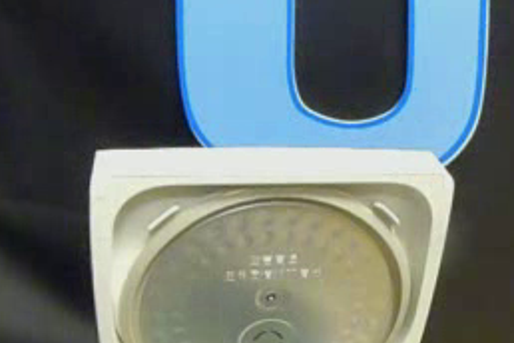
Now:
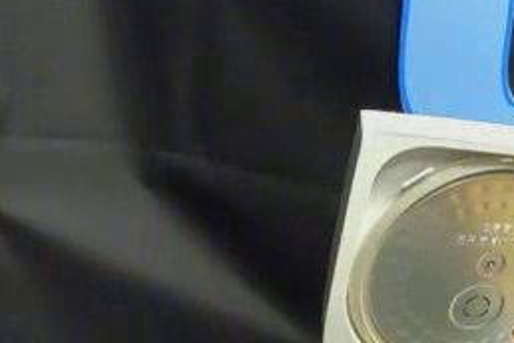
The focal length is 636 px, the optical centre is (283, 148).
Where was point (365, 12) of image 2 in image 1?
[142, 30]
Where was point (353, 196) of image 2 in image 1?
[95, 246]
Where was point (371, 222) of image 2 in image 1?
[124, 269]
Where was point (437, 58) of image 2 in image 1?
[218, 71]
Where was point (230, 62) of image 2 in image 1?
[17, 96]
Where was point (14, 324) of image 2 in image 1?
out of view
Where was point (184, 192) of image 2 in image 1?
out of view
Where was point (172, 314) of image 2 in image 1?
out of view
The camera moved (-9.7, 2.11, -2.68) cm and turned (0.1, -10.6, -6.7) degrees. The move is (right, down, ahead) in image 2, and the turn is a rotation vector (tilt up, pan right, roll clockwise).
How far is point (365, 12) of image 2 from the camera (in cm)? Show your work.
Same point in image 1: (142, 30)
Lens distortion: too large to triangulate
Estimated depth ≈ 65.1 cm
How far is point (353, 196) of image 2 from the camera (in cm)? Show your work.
Same point in image 1: (95, 246)
Lens distortion: too large to triangulate
Estimated depth ≈ 41.7 cm
